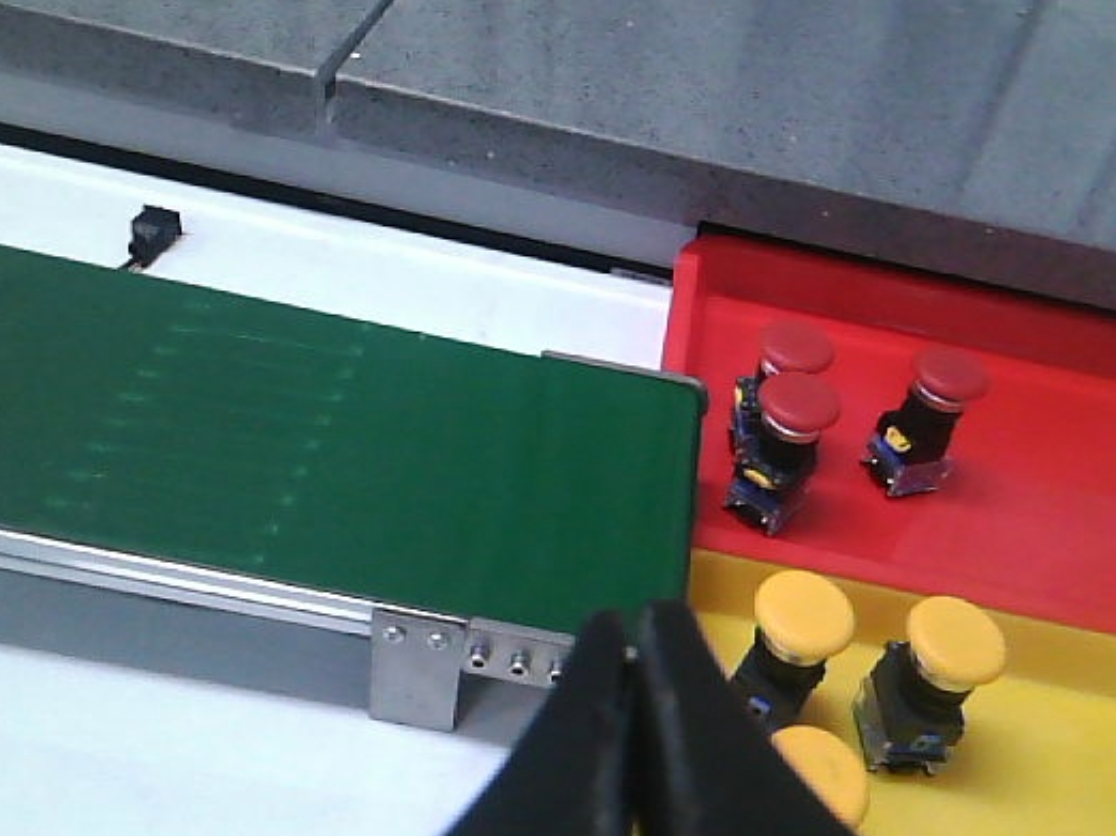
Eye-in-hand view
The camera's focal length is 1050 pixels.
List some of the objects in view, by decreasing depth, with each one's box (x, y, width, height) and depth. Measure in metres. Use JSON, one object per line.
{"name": "small black connector", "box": [120, 205, 62, 67], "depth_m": 0.602}
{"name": "metal bracket", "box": [370, 605, 98, 126], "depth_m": 0.381}
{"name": "metal bracket", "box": [464, 618, 109, 70], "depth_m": 0.374}

